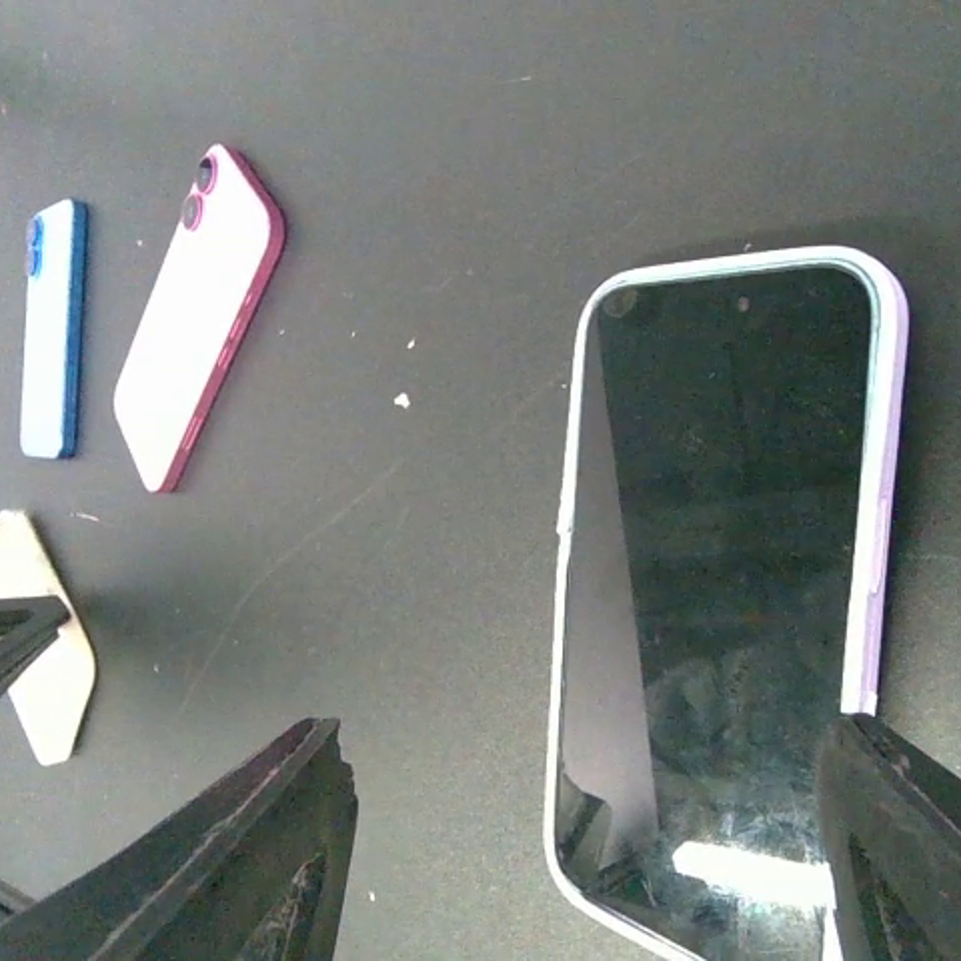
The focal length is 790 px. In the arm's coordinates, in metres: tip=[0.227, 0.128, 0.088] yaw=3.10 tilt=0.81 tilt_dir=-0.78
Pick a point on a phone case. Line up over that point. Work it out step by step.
Phone case: at (231, 235)
Where the gripper would land: (809, 671)
Gap right in the image ~ -0.234 m
Gap up in the image ~ 0.144 m
Image right, in the arm's axes = (cos(yaw), sin(yaw)) = (cos(3.10), sin(3.10)) = (-0.999, 0.042)
Image up, in the arm's axes = (-sin(yaw), cos(yaw)) = (-0.042, -0.999)
Move = gap right * image right + gap up * image up = -0.234 * (-0.999, 0.042) + 0.144 * (-0.042, -0.999) = (0.228, -0.154) m
Goal = tip + move = (0.227, 0.128) + (0.228, -0.154) = (0.455, -0.026) m
Distance to move = sqrt(0.228**2 + (-0.154)**2) = 0.275 m
Lined up before moving (within 0.02 m)? 0.275 >= 0.02, so no
